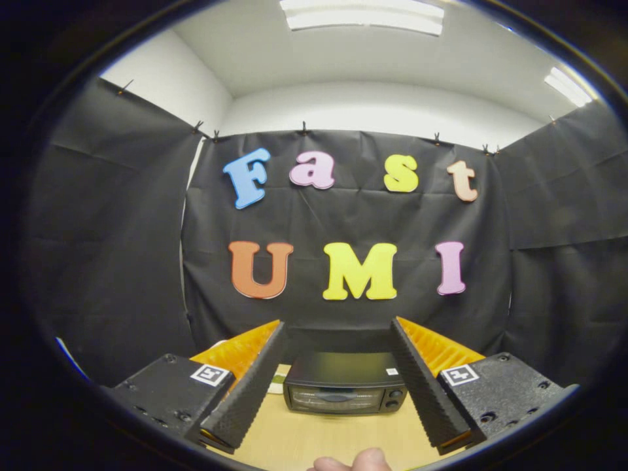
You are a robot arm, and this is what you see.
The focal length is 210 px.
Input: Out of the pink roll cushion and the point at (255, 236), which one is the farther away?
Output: Not in view.
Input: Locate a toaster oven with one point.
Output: (345, 383)
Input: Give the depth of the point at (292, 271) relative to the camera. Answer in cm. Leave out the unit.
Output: 93
